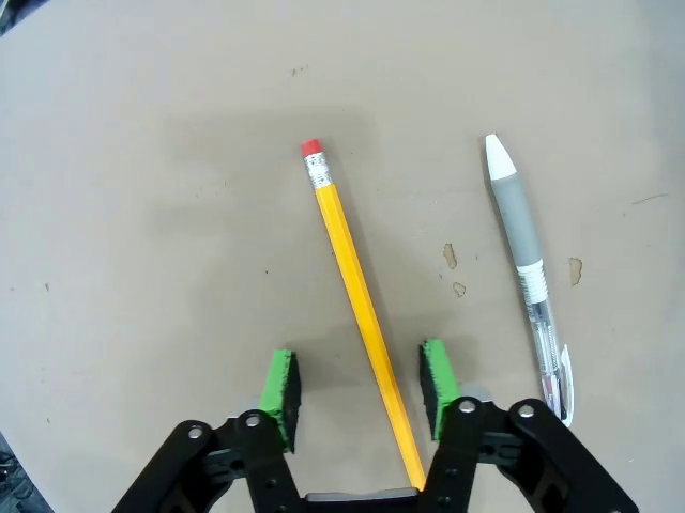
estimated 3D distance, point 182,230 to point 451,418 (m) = 0.121
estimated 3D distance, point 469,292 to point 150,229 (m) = 0.134
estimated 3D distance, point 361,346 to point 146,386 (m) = 0.106
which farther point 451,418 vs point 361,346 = point 361,346
